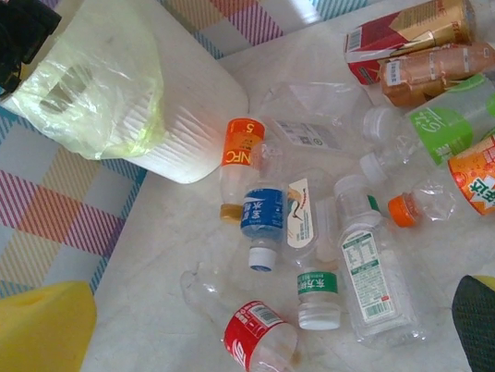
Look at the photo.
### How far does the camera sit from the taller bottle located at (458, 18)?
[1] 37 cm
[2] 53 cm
[1] 37 cm

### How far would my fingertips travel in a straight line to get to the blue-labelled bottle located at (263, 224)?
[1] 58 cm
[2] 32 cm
[2] 32 cm

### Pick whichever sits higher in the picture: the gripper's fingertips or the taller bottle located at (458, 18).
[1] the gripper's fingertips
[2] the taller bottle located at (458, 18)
[2] the taller bottle located at (458, 18)

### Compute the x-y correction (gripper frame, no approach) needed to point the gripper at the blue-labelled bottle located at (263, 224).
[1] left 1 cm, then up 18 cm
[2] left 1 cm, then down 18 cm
[2] left 1 cm, then down 18 cm

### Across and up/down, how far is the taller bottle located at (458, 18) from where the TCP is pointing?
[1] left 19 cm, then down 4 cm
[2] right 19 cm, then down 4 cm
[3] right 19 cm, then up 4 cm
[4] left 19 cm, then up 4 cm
[3] right 19 cm, then up 4 cm

